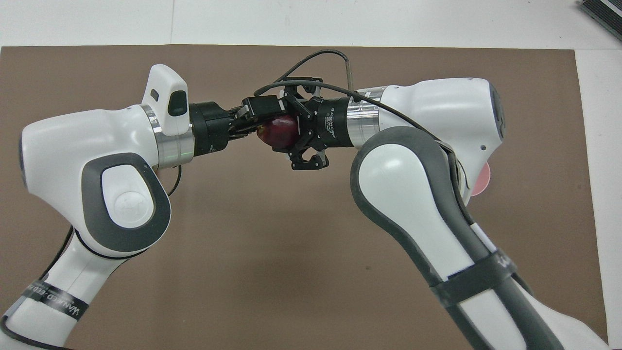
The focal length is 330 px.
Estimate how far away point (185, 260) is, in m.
0.849
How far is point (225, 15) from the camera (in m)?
0.944
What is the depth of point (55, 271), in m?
0.417
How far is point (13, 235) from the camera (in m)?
0.849
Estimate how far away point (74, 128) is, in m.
0.364
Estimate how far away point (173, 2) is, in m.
0.947
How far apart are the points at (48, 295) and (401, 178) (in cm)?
43.4
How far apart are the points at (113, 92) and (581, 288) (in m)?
1.333
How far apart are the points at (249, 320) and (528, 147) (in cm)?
85.8
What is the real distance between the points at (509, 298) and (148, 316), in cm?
82.0
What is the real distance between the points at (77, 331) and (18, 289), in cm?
18.0
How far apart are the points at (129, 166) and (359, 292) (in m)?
0.651
